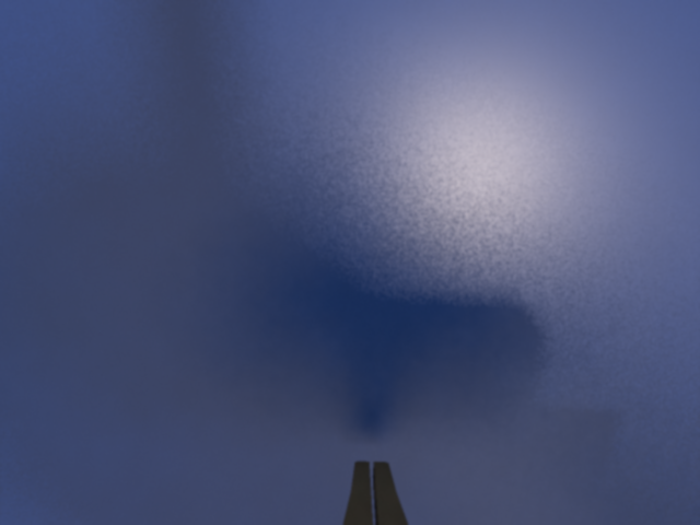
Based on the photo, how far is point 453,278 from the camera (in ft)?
0.458

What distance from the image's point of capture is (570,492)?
15.9cm

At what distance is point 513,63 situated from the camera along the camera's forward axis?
123 millimetres

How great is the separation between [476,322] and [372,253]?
0.029m

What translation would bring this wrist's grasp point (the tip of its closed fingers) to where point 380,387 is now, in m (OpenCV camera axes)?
(0.002, -0.019, 0.001)

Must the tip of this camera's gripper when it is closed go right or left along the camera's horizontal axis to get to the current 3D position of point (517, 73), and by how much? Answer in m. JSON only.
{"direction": "right", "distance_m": 0.028}

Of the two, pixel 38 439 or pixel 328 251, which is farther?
pixel 38 439

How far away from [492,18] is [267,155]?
51 millimetres

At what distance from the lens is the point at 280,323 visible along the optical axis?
0.145 metres

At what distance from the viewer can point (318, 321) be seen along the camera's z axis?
0.144 meters

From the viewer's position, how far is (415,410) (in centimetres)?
15.2

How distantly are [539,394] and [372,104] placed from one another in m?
0.077

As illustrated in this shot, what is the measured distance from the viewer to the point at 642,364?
0.145 m

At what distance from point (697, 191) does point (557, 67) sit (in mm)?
40

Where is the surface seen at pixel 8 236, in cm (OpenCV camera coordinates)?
(-7.5, -0.6, 14.0)

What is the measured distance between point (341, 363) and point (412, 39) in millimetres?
73

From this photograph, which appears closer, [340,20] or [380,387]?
[340,20]

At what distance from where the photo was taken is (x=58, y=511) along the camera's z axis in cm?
16.7

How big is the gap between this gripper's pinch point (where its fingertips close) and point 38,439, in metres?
0.083

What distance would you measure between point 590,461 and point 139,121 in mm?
130

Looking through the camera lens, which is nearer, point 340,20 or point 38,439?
point 340,20

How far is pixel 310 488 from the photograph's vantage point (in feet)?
0.529

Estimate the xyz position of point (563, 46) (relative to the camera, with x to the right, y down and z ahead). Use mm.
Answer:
(41, -41, 122)

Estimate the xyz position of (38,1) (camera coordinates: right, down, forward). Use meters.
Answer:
(-0.060, -0.050, 0.122)
